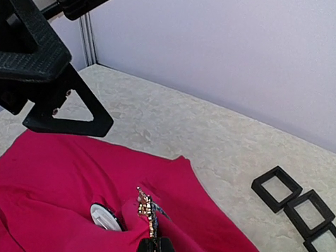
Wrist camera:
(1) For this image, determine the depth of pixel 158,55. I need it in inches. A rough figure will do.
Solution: About 27 in
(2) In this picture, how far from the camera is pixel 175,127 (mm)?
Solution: About 552 mm
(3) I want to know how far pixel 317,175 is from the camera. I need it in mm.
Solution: About 418 mm
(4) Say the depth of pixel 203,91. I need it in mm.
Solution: About 655 mm
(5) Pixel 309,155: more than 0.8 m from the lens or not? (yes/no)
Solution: No
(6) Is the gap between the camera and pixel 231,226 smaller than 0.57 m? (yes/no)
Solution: Yes
